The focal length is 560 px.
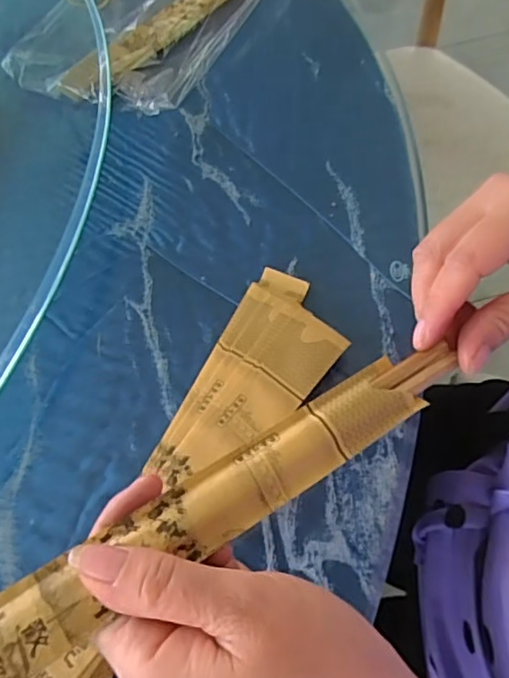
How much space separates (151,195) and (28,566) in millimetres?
241

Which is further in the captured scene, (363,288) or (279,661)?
(363,288)

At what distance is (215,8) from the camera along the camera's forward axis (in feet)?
1.57

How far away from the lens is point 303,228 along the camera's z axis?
37.1cm

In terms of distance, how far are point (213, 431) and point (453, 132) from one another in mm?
695

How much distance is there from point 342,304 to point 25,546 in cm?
21.8

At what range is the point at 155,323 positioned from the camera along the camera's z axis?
1.146 feet

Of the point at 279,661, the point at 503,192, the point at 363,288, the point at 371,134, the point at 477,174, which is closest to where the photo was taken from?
the point at 279,661

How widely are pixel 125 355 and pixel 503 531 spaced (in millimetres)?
229

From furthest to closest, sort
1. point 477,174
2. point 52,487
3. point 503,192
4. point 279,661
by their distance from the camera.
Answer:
point 477,174, point 52,487, point 503,192, point 279,661

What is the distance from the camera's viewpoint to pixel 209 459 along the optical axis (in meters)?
0.29

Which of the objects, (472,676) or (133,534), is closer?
(133,534)

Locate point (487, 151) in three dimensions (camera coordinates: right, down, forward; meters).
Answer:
(0.337, -0.274, 0.789)

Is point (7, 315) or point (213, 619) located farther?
point (7, 315)

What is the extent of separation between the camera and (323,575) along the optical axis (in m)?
0.29

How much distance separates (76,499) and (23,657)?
117 mm

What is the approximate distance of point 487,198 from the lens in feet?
0.83

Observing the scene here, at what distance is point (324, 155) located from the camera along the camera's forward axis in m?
0.40

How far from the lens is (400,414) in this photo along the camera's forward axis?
24.3 cm

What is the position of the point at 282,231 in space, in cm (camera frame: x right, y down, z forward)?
(1.9, -7.5, 37.2)

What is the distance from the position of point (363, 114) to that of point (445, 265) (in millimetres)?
228

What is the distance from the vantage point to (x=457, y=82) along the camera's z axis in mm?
862

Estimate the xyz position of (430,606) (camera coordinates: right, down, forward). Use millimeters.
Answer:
(118, 177, 414)
